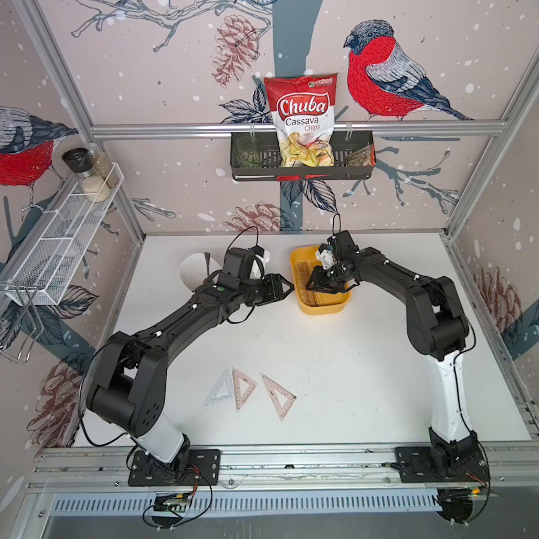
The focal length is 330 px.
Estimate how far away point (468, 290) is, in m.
1.086
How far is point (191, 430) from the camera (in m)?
0.806
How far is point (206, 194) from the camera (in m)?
1.152
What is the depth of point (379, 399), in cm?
84.7
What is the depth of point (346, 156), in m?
0.943
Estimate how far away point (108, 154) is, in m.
1.010
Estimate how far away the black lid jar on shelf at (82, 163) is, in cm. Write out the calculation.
Physical size ≈ 8.4 cm
Endpoints: (71, 149), (93, 177)
Size in the image = √((93 - 71)² + (177 - 149)²) = 36 px
Depth = focal length × physical size / size in the image = 330 × 8.4 / 36 = 77.0 cm
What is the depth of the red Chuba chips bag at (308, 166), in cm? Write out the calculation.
Physical size ≈ 15.3 cm
Endpoints: (280, 166), (335, 166)
Size in the image = 335 - 280 = 55 px
Depth = focal length × physical size / size in the image = 330 × 15.3 / 55 = 91.8 cm
